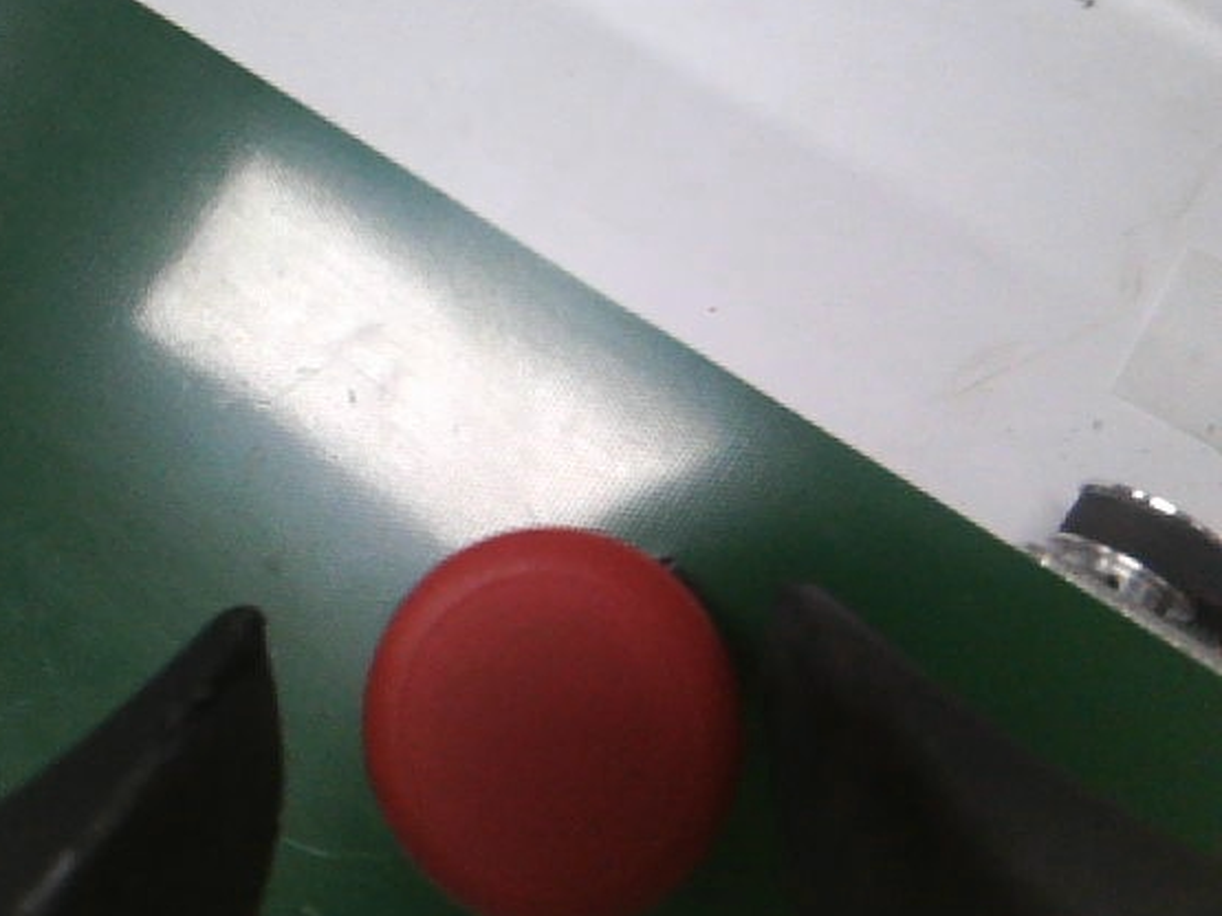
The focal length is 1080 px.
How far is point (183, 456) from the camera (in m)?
0.193
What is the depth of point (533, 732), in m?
0.119
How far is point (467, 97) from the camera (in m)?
0.276
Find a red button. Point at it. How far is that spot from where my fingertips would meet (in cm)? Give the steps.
Where the fingertips would meet: pixel (537, 684), depth ~ 11.7 cm
Red button: pixel (553, 685), depth ~ 11.8 cm
Ahead = object depth - fingertip depth = 11.8 - 11.7 = 0.1 cm
Right of the fingertips ~ 0.2 cm
Down from the fingertips ~ 0.1 cm
Total distance = sqrt(ahead**2 + right**2 + down**2) = sqrt(0.1**2 + 0.2**2 + 0.1**2) = 0.2 cm
